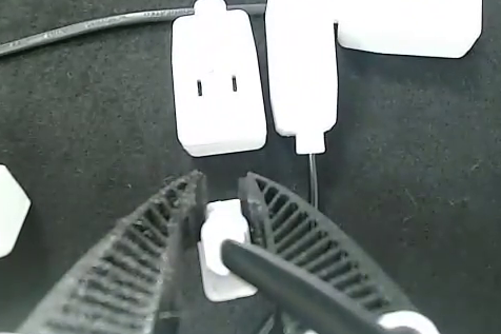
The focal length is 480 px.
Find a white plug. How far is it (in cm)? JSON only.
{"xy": [220, 119], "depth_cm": 15.7}
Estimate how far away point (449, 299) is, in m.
0.166
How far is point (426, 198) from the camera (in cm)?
17.3
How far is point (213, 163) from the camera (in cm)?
17.6
